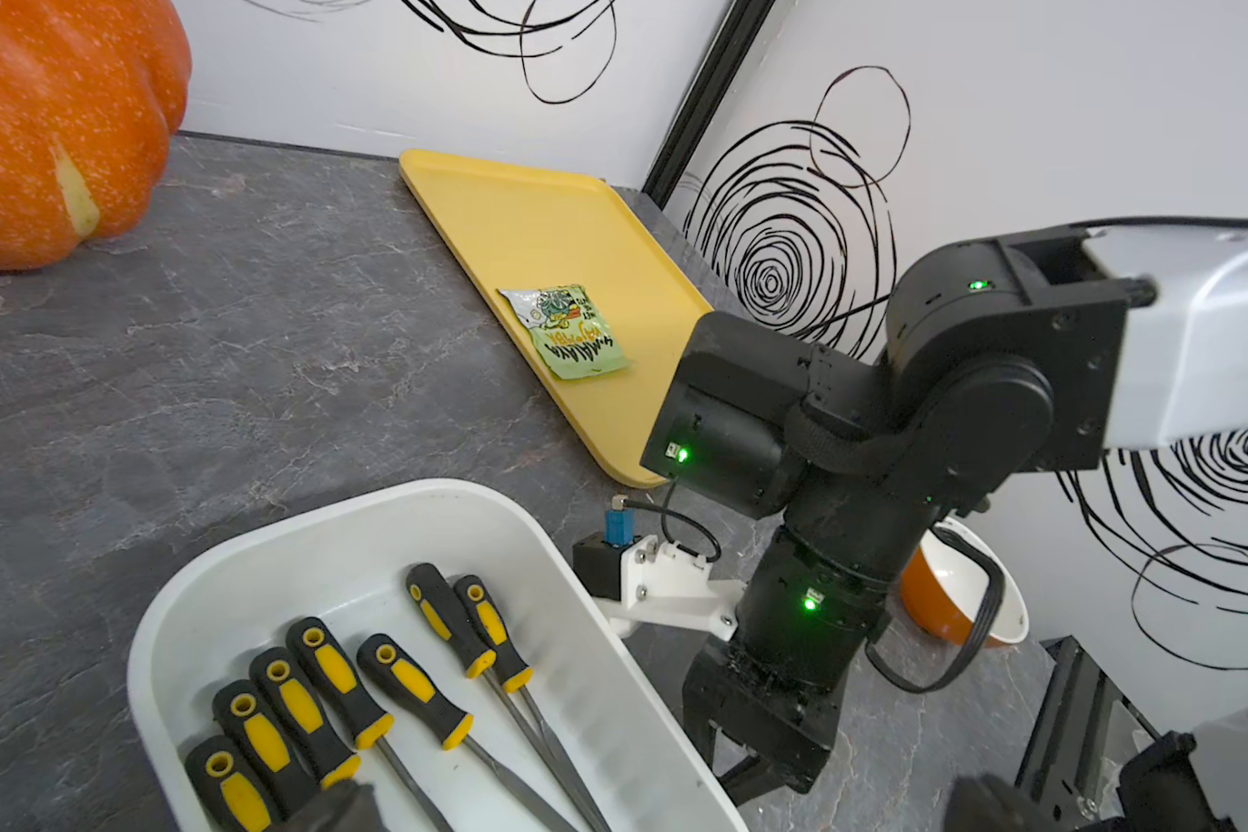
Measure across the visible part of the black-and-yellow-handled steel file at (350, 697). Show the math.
Real span ≈ 6.1 cm
Opposite edges: (297, 621), (379, 739)
Apparent span = √((379 − 297)² + (739 − 621)²) = 144 px
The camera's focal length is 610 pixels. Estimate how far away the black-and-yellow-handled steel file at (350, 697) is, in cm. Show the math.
Depth = focal length × real span / apparent span = 610 × 6.1 / 144 = 25.8 cm
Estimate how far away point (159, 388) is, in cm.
32.2
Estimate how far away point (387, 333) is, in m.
0.428
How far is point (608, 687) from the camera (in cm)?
29.6
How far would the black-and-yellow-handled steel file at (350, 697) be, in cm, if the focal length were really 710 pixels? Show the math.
Depth = focal length × real span / apparent span = 710 × 6.1 / 144 = 30.1 cm
